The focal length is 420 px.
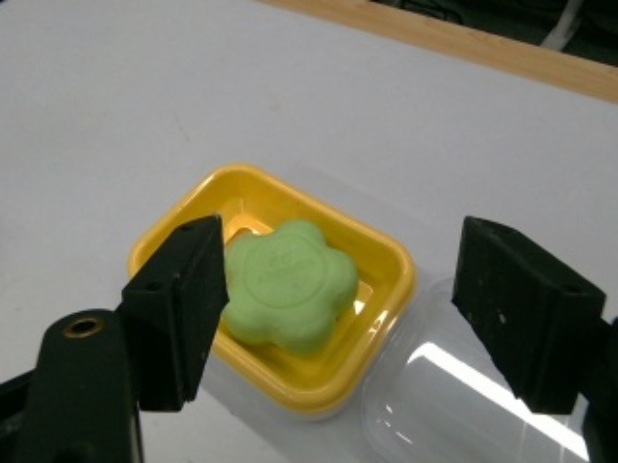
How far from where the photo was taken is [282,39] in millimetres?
373

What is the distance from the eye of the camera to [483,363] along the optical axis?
0.670 feet

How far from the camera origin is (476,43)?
0.371m

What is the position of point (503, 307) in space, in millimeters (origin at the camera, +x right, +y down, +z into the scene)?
(38, 15, 83)

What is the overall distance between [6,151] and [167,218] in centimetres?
18.8

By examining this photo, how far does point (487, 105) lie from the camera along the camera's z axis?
309 mm

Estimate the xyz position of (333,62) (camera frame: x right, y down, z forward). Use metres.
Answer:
(0.020, -0.141, 0.349)

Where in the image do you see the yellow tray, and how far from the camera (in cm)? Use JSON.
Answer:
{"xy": [379, 319], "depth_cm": 18.4}

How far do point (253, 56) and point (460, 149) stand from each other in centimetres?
19.4

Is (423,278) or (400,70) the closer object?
(423,278)

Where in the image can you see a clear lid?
(447, 406)

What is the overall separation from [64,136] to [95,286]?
5.75 inches

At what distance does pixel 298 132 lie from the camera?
0.306m

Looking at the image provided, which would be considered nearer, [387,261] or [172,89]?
[387,261]

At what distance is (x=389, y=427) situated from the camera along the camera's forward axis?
19.1cm

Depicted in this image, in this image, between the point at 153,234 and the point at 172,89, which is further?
the point at 172,89

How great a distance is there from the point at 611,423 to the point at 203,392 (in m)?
0.180

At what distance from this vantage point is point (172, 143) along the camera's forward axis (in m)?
0.308

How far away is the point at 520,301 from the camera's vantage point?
0.078 meters
